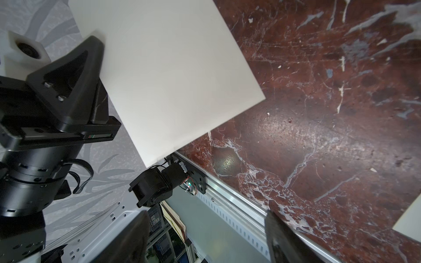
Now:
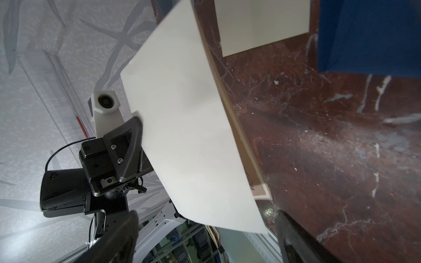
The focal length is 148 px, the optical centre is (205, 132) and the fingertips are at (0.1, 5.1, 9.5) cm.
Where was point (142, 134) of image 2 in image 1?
[102, 59]
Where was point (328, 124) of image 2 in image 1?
[300, 51]
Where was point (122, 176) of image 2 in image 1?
[67, 115]
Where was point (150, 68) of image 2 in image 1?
out of view
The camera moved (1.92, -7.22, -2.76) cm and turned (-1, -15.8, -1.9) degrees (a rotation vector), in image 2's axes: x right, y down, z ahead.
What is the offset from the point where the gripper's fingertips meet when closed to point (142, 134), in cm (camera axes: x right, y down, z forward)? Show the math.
Same point in image 1: (102, 59)
Lens distortion: small
With the camera's turn undone = (102, 59) rotated by (1, 15.8, 1.9) degrees = (155, 63)
Shift in y = 63 - 134 = -71 px
Pixels from centre = 63 - 132 = -69 px
Depth = (focal length * move down - pixels from centre * move ahead) / shift = (148 * (-7.22) - (-69) * (-2.76)) / (-71) = (-1068.56 - 190.44) / (-71) = -1259 / (-71) = 17.7 cm
Right of the camera = (x - centre x) * depth / focal length = (142 - 205) * 17.7 / 148 = -7.5 cm
Down from the camera = (y - centre y) * depth / focal length = (134 - 132) * 17.7 / 148 = 0.2 cm
Offset = (right, down, depth) - fingertips = (-7.5, 0.2, 17.7) - (0.1, 5.1, 9.5) = (-7.6, -4.9, 8.2) cm
Between the fingers? no
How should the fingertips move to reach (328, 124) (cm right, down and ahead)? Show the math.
Same point in image 1: (300, 51)
Lens distortion: small
With the camera's turn undone = (300, 51) rotated by (1, 15.8, 1.9) degrees = (378, 30)
Shift in y = 30 - 124 = -94 px
Pixels from centre = 30 - 132 = -102 px
Depth = (focal length * move down - pixels from centre * move ahead) / shift = (148 * (-7.22) - (-102) * (-2.76)) / (-94) = (-1068.56 - 281.52) / (-94) = -1350.08 / (-94) = 14.4 cm
Right of the camera = (x - centre x) * depth / focal length = (328 - 205) * 14.4 / 148 = 12.0 cm
Down from the camera = (y - centre y) * depth / focal length = (124 - 132) * 14.4 / 148 = -0.8 cm
Offset = (right, down, depth) - fingertips = (12.0, -0.8, 14.4) - (0.1, 5.1, 9.5) = (11.9, -5.9, 4.9) cm
Between the fingers? no
